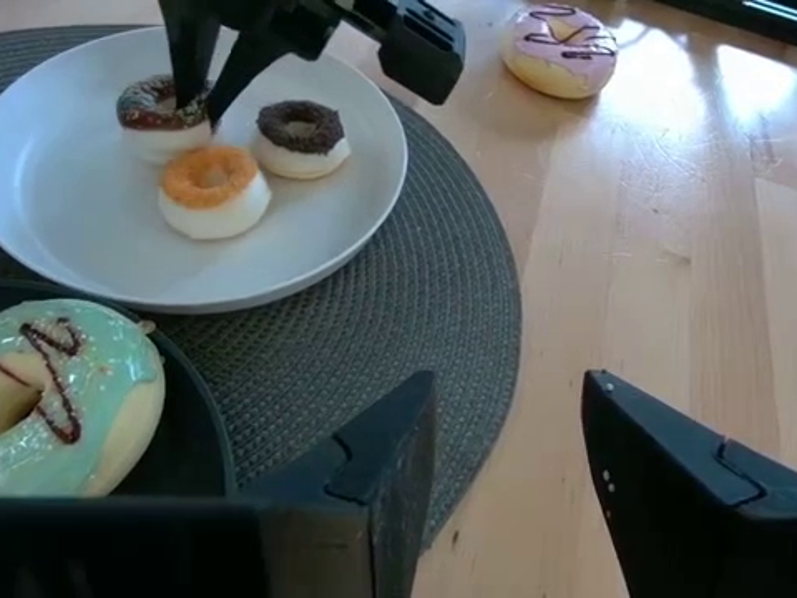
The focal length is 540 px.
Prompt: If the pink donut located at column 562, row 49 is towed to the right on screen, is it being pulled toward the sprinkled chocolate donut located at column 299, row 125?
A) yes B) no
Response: B

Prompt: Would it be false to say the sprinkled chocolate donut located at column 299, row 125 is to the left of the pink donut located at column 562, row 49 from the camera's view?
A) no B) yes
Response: A

